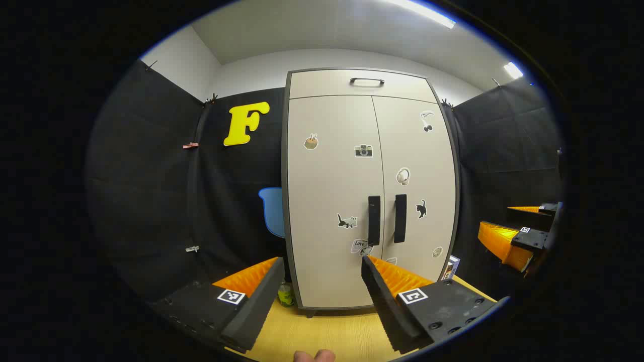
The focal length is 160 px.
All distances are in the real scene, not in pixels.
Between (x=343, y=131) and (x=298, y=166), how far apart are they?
0.17 metres

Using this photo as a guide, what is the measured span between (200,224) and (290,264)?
697mm

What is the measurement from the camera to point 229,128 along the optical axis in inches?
32.31

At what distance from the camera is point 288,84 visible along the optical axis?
0.44 meters

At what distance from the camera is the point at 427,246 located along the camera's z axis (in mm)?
392

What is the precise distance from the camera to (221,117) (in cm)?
82.3

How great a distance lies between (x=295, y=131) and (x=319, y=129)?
6.8 centimetres

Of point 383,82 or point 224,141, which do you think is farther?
point 224,141

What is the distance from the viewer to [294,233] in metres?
0.42

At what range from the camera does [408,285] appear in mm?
75

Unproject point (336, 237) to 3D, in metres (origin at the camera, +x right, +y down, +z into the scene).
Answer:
(0.046, 0.162, 0.414)

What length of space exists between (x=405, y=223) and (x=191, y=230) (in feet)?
3.50

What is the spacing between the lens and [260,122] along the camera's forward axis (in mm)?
831

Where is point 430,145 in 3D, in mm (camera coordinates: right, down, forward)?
(345, -137, 401)

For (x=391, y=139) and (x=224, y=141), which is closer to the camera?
(x=391, y=139)

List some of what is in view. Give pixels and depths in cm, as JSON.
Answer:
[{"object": "pale double-door shoe cabinet", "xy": [373, 151], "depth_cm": 41.5}, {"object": "small green-yellow can", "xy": [286, 294], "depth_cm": 52.3}, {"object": "handle", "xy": [368, 81], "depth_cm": 42.5}, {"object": "blue chair", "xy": [272, 210], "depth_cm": 79.3}]

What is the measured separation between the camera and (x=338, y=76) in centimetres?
43.1
